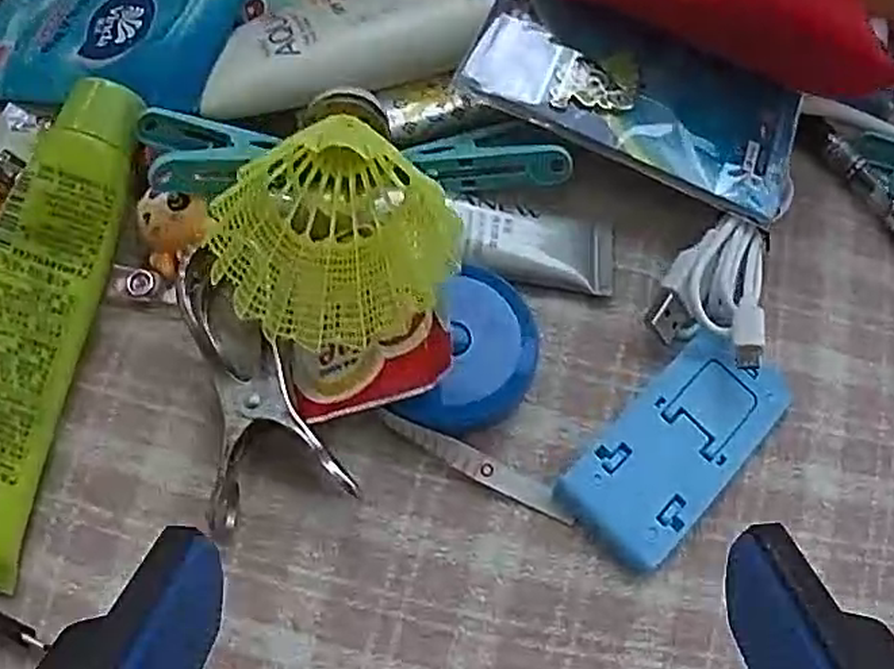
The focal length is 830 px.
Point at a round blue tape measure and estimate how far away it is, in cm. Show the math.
Location: (483, 350)
Endpoints: (445, 434), (513, 286)
Span in the image = √((513 − 445)² + (434 − 286)²) = 163 px
True span ≈ 4.4 cm
Distance from the camera = focal length × true span ÷ span in the image = 830 × 4.4 ÷ 163 = 22.4 cm
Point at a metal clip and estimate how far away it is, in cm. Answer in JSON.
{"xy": [253, 398], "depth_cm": 19.9}
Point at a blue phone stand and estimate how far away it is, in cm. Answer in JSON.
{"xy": [675, 465], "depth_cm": 21.5}
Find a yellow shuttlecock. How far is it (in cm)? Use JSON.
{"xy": [334, 242], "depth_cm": 19.4}
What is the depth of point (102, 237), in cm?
21.2
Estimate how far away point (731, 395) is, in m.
0.226
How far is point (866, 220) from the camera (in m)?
0.262
